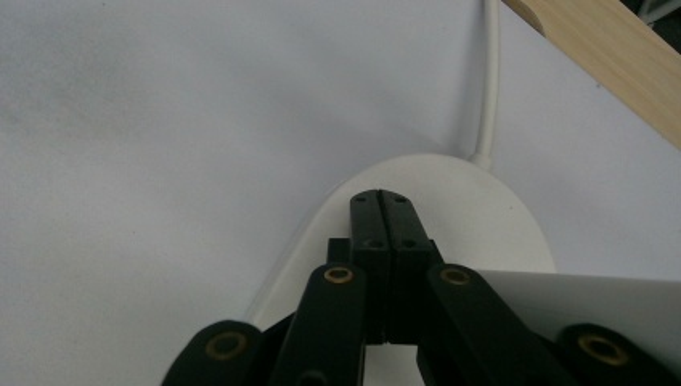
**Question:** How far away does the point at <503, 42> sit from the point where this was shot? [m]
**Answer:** 0.182 meters

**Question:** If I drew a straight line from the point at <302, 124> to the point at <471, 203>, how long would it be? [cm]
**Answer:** 7.5 centimeters

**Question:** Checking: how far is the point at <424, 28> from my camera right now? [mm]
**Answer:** 173 millimeters

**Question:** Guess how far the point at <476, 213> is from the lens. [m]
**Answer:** 0.129 meters

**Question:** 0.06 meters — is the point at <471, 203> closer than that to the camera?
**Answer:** no

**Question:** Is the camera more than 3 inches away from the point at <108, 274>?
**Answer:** yes

